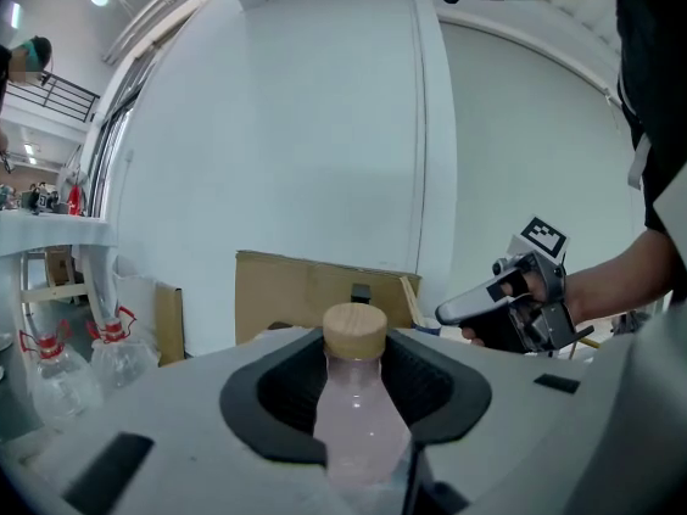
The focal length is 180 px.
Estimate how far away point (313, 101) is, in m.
0.597
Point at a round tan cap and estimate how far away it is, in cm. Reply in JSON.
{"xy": [356, 330], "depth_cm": 8.4}
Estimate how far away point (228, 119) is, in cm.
64.9
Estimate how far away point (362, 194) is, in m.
0.560
